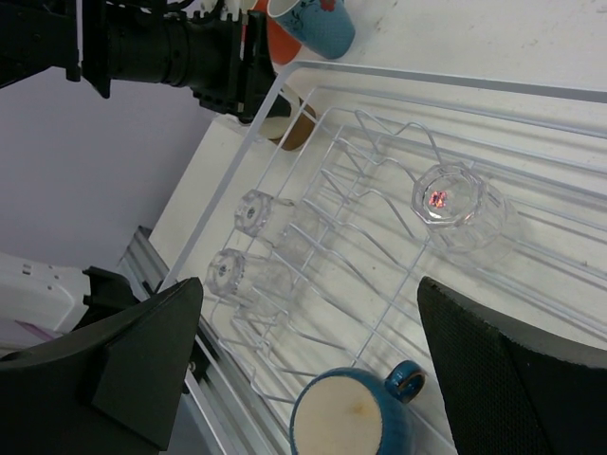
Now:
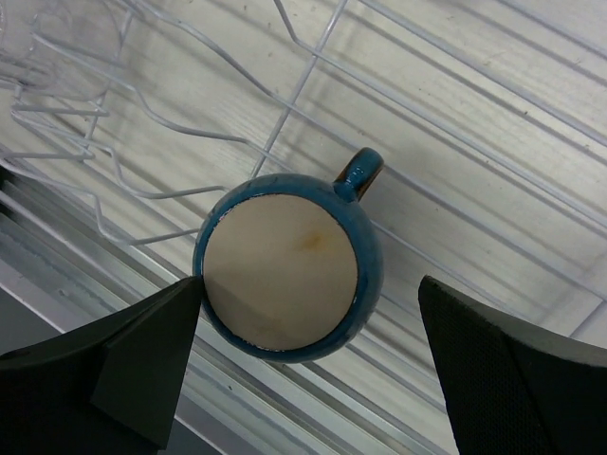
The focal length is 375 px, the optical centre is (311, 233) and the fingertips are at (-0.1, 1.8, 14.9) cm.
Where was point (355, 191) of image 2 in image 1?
[399, 389]
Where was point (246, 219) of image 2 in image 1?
[324, 388]
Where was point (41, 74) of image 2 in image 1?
[250, 302]
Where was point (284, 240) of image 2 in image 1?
[343, 405]
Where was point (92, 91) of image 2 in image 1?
[272, 312]
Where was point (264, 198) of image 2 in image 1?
[335, 377]
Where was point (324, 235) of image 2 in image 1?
[365, 406]
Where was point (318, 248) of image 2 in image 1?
[361, 414]
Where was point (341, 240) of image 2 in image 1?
[375, 411]
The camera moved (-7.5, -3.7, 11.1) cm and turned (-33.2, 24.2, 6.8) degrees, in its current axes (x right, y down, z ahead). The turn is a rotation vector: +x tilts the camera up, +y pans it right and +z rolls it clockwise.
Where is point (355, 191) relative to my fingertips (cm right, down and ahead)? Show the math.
In image 1: (399, 389)
Lens distortion: small
Corrected for the turn = (399, 389) rotated by (33.2, -24.2, -6.8) degrees = (237, 158)
Shift in x = 237 − 355 = -118 px
Pixels from centre = 237 − 311 = -74 px
Depth = (focal length × move right − pixels from centre × move ahead) ÷ shift = (375 × (-7.5) − (-74) × 11.1) ÷ (-118) = (-2812.5 − (-821.4)) ÷ (-118) = -1991.1 ÷ (-118) = 16.9 cm
Right of the camera = (x − centre x) × depth ÷ focal length = (355 − 311) × 16.9 ÷ 375 = 2.0 cm
Down from the camera = (y − centre y) × depth ÷ focal length = (191 − 233) × 16.9 ÷ 375 = -1.9 cm
From the fingertips = (right, down, depth) − fingertips = (2.0, -1.9, 16.9) − (-0.1, 1.8, 14.9) = (2.1, -3.7, 2.0) cm
Would the fingertips close on that exact spot? no
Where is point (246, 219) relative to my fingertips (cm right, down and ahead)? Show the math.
In image 1: (324, 388)
Lens distortion: small
Corrected for the turn = (324, 388) rotated by (33.2, -24.2, -6.8) degrees = (164, 169)
Shift in x = 164 − 246 = -82 px
Pixels from centre = 164 − 311 = -147 px
Depth = (focal length × move right − pixels from centre × move ahead) ÷ shift = (375 × (-7.5) − (-147) × 11.1) ÷ (-82) = (-2812.5 − (-1631.7)) ÷ (-82) = -1180.8 ÷ (-82) = 14.4 cm
Right of the camera = (x − centre x) × depth ÷ focal length = (246 − 311) × 14.4 ÷ 375 = -2.5 cm
Down from the camera = (y − centre y) × depth ÷ focal length = (219 − 233) × 14.4 ÷ 375 = -0.5 cm
From the fingertips = (right, down, depth) − fingertips = (-2.5, -0.5, 14.4) − (-0.1, 1.8, 14.9) = (-2.4, -2.3, -0.5) cm
Would the fingertips close on that exact spot? no
